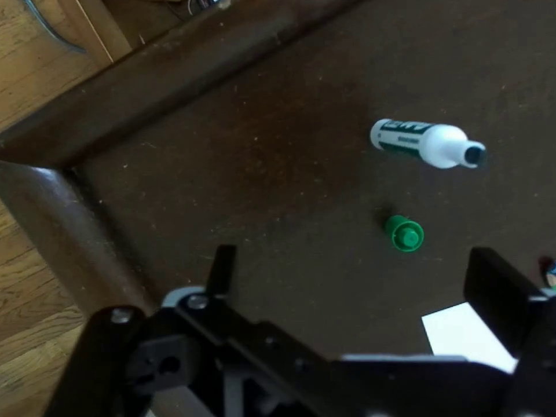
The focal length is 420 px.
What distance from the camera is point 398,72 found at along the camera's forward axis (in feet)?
0.821

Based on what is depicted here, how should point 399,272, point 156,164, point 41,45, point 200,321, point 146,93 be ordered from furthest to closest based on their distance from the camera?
point 41,45 → point 399,272 → point 156,164 → point 146,93 → point 200,321

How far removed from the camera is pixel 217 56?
0.763 ft

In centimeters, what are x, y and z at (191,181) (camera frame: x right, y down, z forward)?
(-5.4, -1.7, 26.2)

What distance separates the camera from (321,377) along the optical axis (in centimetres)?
8.1

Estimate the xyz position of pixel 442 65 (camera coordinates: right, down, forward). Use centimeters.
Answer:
(9.6, -8.4, 25.0)

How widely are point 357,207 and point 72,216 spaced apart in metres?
0.172

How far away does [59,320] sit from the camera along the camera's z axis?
1.022m

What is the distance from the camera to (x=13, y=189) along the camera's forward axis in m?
0.230

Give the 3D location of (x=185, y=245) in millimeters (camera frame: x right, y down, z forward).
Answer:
(-59, 24, 271)

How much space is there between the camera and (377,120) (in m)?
0.257

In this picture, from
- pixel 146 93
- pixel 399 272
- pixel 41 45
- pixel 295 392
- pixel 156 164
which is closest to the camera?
pixel 295 392

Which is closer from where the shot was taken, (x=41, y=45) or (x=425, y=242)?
(x=425, y=242)

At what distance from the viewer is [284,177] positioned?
26.3 centimetres

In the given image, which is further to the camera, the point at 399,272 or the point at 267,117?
the point at 399,272

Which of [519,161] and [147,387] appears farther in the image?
[519,161]

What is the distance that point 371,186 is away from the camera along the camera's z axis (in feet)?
0.872

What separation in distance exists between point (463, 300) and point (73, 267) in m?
0.246

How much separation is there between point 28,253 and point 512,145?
1.028 metres

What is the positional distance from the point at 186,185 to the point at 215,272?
13.9 centimetres

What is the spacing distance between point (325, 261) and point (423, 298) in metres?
0.071

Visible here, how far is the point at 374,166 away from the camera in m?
0.263

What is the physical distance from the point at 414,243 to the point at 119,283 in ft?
0.587
